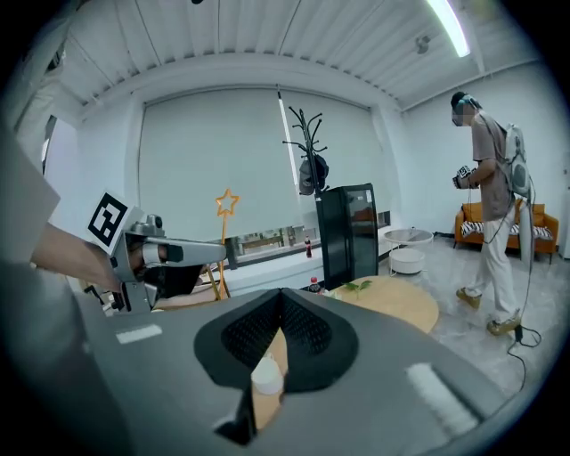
the depth at the point at x=324, y=250?
Answer:
Approx. 104.5 cm.
Find the distance between the point at x=331, y=267 and the camera.
Answer:
Approx. 107.9 cm.
How far does the camera sit from the point at x=364, y=185?
Answer:
Approx. 103.0 cm.
Measure the point at x=361, y=259 to the point at x=331, y=267, straight line.
Answer:
Approx. 26.0 cm.
How far is the point at x=361, y=259 from me, looking through this camera?
Answer:
Approx. 102.5 cm.
